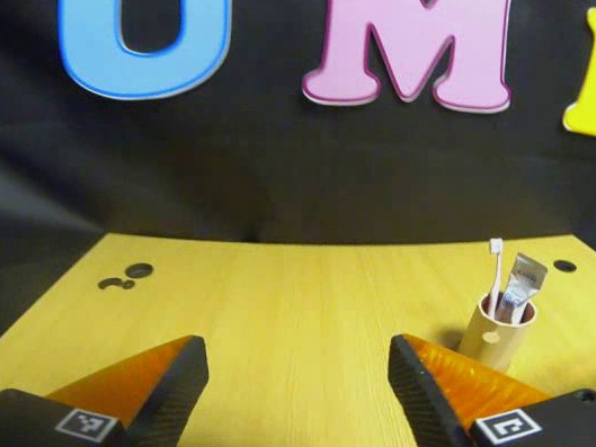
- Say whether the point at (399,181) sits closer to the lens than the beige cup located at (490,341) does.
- No.
